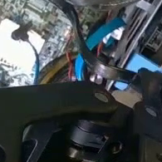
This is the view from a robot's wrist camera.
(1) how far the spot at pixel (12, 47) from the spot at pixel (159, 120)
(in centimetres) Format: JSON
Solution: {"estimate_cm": 26.8}
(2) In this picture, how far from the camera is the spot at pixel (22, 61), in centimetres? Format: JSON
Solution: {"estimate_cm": 36.5}
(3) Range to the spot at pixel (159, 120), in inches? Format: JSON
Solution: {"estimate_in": 4.5}
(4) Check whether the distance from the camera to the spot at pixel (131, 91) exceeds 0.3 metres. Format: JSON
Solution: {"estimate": false}
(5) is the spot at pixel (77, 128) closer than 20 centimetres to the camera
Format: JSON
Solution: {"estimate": true}
